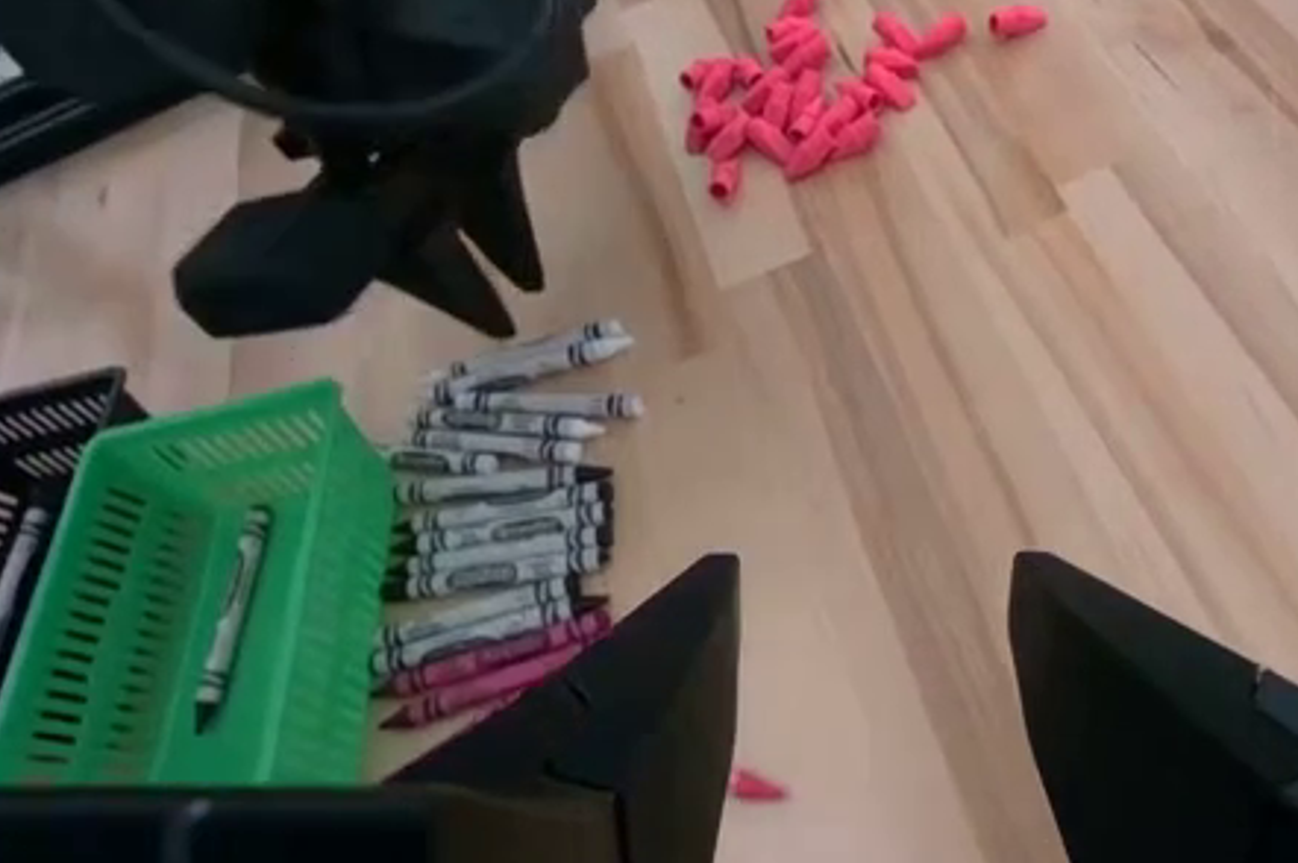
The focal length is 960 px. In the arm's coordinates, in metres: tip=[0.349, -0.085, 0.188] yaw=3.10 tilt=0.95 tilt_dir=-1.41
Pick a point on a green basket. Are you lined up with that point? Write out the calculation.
Green basket: pixel (92, 720)
Where the gripper would land if lowered straight down: (1013, 846)
Error right in the picture ≈ -0.314 m
Error up in the picture ≈ 0.046 m
Picture right, in the arm's axes = (cos(yaw), sin(yaw)) = (cos(3.10), sin(3.10)) = (-0.999, 0.042)
Picture up, in the arm's axes = (-sin(yaw), cos(yaw)) = (-0.042, -0.999)
Move = error right × picture right + error up × picture up = -0.314 × (-0.999, 0.042) + 0.046 × (-0.042, -0.999) = (0.312, -0.059) m
New position = tip + move = (0.349, -0.085) + (0.312, -0.059) = (0.661, -0.144) m
Distance to move = √(0.312² + (-0.059)²) = 0.318 m
Lined up (within 0.02 m)? 0.318 ≥ 0.02, so no
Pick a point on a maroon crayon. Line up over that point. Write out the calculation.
Maroon crayon: pixel (465, 664)
Where the gripper would land if lowered straight down: (1013, 846)
Error right in the picture ≈ -0.181 m
Error up in the picture ≈ 0.064 m
Picture right, in the arm's axes = (cos(yaw), sin(yaw)) = (cos(3.10), sin(3.10)) = (-0.999, 0.042)
Picture up, in the arm's axes = (-sin(yaw), cos(yaw)) = (-0.042, -0.999)
Move = error right × picture right + error up × picture up = -0.181 × (-0.999, 0.042) + 0.064 × (-0.042, -0.999) = (0.178, -0.072) m
New position = tip + move = (0.349, -0.085) + (0.178, -0.072) = (0.527, -0.157) m
Distance to move = √(0.178² + (-0.072)²) = 0.192 m
Already lined up (within 0.02 m)? 0.192 ≥ 0.02, so no
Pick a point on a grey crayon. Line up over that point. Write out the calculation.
Grey crayon: pixel (562, 450)
Where the gripper would land if lowered straight down: (1013, 846)
Error right in the picture ≈ -0.152 m
Error up in the picture ≈ 0.143 m
Picture right, in the arm's axes = (cos(yaw), sin(yaw)) = (cos(3.10), sin(3.10)) = (-0.999, 0.042)
Picture up, in the arm's axes = (-sin(yaw), cos(yaw)) = (-0.042, -0.999)
Move = error right × picture right + error up × picture up = -0.152 × (-0.999, 0.042) + 0.143 × (-0.042, -0.999) = (0.146, -0.149) m
New position = tip + move = (0.349, -0.085) + (0.146, -0.149) = (0.495, -0.234) m
Distance to move = √(0.146² + (-0.149)²) = 0.209 m
Already lined up (within 0.02 m)? 0.209 ≥ 0.02, so no
